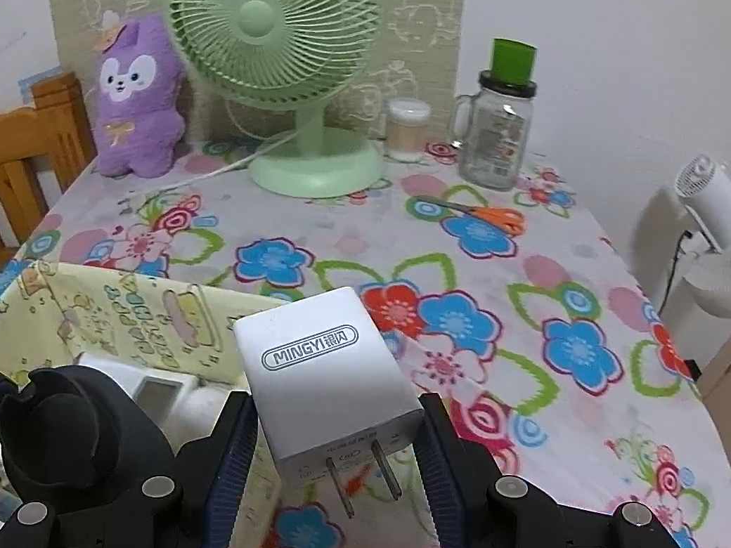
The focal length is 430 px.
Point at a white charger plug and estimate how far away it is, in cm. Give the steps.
Location: (331, 376)
Opposite edges: (260, 426), (409, 379)
Span in pixels = sqrt((409 - 260)**2 + (426 - 379)**2) = 156 px
Real span ~ 3.9 cm
Distance from the camera = focal length * real span / span in pixels = 430 * 3.9 / 156 = 10.8 cm
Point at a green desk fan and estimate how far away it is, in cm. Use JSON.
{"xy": [282, 46], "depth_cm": 33.4}
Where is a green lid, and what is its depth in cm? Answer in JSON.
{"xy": [512, 62], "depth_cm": 40.9}
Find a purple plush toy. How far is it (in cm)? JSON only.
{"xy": [138, 95], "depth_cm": 46.6}
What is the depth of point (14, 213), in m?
0.64
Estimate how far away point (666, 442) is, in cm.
25.4
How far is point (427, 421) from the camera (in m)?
0.10
